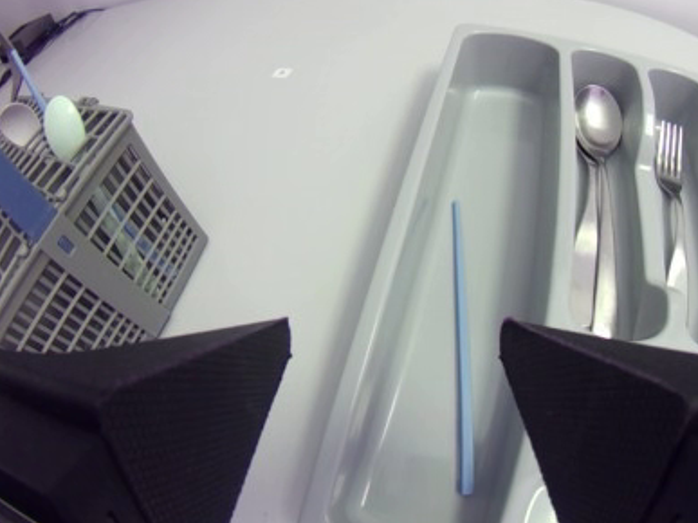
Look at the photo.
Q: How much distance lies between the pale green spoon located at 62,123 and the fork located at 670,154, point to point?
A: 15.9 inches
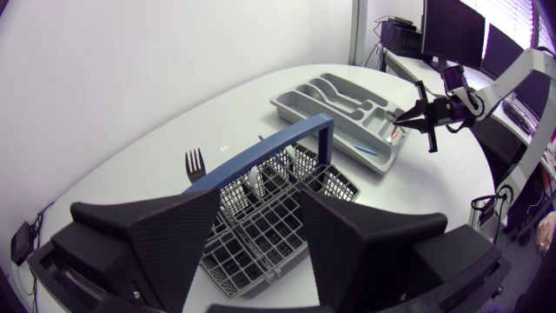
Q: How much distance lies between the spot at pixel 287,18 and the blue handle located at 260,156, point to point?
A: 31.8 inches
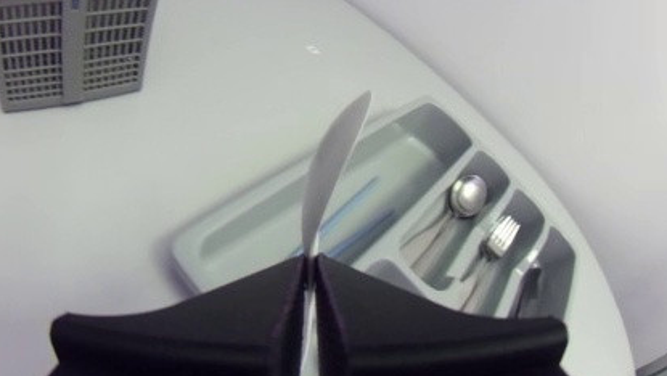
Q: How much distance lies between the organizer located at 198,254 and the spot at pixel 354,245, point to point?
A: 5.5 inches
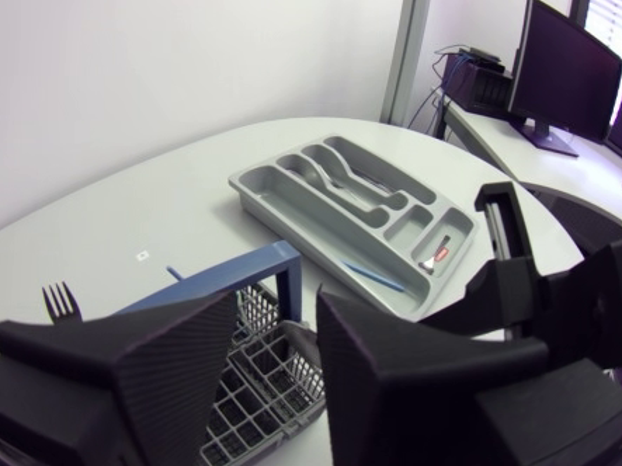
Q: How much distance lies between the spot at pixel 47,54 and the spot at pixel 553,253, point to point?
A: 41.7 inches
